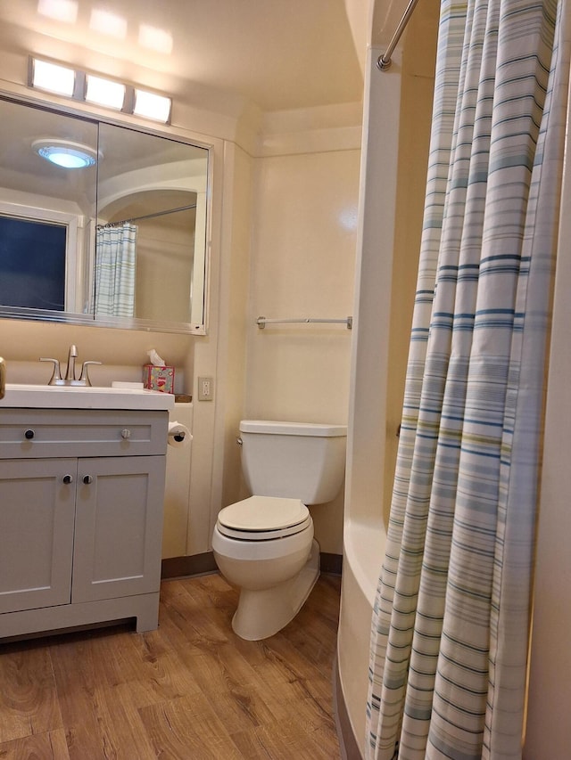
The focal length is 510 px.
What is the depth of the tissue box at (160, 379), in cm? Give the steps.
Edge pixels: (142, 379), (174, 379)
Physical size ≈ 15.1 cm
Size in the image = 174 − 142 = 32 px
Distance = focal length × physical size ÷ size in the image = 510 × 15.1 ÷ 32 = 240.7 cm
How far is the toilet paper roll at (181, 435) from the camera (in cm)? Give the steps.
Edge pixels: (177, 421), (177, 446)
Physical size ≈ 10.2 cm
Size in the image = 446 − 421 = 25 px
Distance = focal length × physical size ÷ size in the image = 510 × 10.2 ÷ 25 = 208.1 cm
